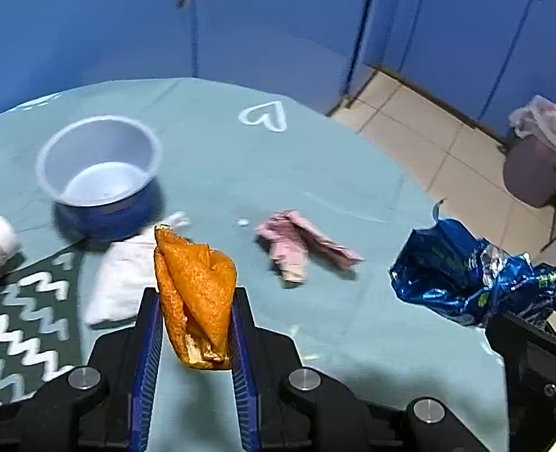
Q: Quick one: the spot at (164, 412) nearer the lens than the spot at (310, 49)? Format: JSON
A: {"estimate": true}
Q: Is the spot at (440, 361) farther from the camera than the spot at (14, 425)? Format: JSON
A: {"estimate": true}
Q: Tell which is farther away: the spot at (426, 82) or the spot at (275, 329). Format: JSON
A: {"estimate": "spot at (426, 82)"}
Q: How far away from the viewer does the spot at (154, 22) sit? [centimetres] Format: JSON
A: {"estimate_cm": 47.5}
